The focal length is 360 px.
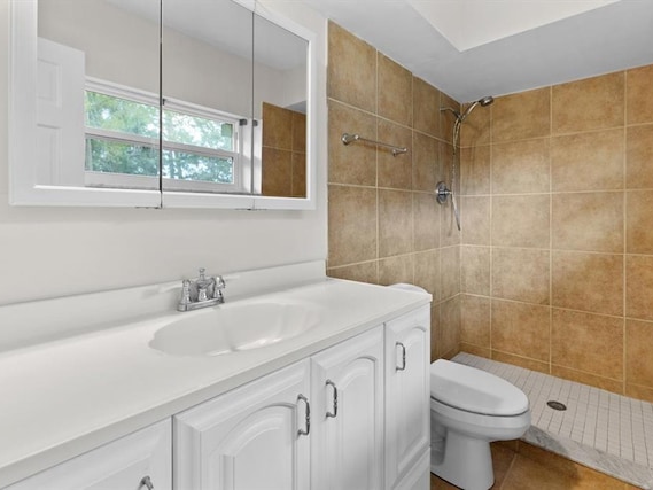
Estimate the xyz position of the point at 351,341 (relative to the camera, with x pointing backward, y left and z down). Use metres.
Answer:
(-0.99, -0.07, 0.27)

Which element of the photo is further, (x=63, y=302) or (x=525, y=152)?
(x=525, y=152)

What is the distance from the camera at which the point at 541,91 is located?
2.39m

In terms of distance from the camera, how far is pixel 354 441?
101 cm

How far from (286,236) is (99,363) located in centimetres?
85

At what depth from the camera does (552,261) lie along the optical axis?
2.38 metres

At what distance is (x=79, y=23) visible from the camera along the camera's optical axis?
0.95 meters

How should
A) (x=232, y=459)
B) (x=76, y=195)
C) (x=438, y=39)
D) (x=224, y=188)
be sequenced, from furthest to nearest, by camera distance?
(x=438, y=39) → (x=224, y=188) → (x=76, y=195) → (x=232, y=459)

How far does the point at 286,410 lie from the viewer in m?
0.82

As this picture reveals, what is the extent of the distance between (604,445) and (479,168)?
183 centimetres

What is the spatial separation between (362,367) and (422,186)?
5.15 feet

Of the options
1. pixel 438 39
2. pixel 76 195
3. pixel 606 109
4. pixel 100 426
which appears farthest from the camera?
pixel 606 109

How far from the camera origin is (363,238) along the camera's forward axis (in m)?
1.85

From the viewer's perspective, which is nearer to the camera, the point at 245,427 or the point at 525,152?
the point at 245,427

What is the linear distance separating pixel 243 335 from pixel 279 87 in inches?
37.7

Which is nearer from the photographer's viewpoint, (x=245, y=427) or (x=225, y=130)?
(x=245, y=427)

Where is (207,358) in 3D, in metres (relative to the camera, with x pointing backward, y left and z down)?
(-0.75, 0.24, 0.23)

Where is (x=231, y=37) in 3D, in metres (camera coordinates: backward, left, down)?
(-1.28, 0.33, -0.73)

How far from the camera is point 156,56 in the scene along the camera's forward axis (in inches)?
43.0

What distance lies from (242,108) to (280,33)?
1.23ft

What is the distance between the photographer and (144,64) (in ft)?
3.50

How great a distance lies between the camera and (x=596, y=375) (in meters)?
2.25

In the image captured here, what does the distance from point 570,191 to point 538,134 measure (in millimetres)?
436
